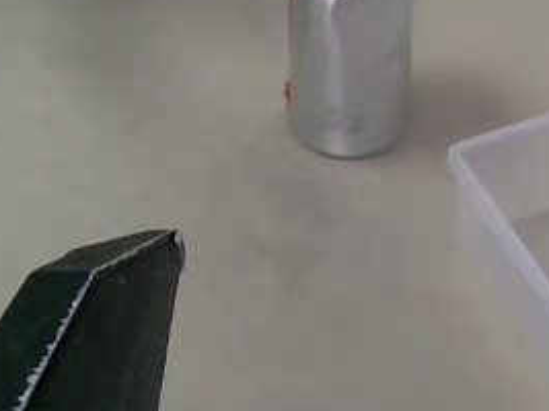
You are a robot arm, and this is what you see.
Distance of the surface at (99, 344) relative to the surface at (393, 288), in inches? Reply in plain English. The actual distance between the surface at (393, 288) and the surface at (99, 344) is close to 8.0 inches.
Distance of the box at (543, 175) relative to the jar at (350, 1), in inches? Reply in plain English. The actual distance between the jar at (350, 1) and the box at (543, 175) is close to 3.7 inches.
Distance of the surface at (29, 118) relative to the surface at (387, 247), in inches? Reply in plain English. The actual distance between the surface at (387, 247) and the surface at (29, 118) is close to 6.0 inches.
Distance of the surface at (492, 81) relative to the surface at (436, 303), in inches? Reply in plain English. The actual distance between the surface at (436, 303) and the surface at (492, 81) is close to 4.8 inches.
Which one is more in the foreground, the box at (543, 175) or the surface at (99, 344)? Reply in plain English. Looking at the box at (543, 175) and the surface at (99, 344), the camera sits closer to the surface at (99, 344).
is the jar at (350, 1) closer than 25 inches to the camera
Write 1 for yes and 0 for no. 1
